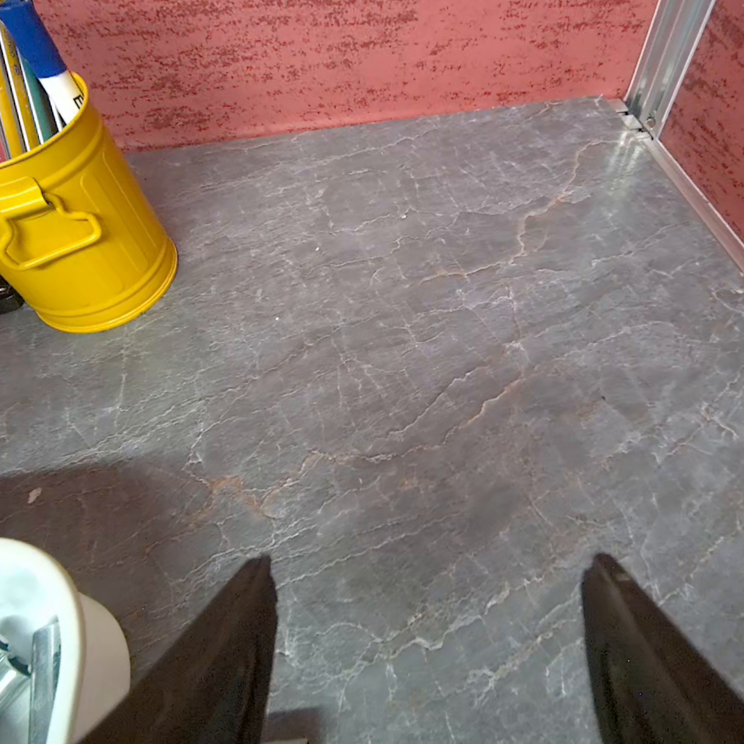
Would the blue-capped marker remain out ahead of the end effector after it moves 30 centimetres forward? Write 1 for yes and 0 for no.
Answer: 0
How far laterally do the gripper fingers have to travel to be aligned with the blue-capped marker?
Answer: Left by 20.0 centimetres.
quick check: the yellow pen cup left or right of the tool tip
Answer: Left.
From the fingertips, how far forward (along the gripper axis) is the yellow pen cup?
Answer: Roughly 17.1 centimetres.
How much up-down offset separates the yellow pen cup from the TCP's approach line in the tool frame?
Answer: Up by 2.5 centimetres.
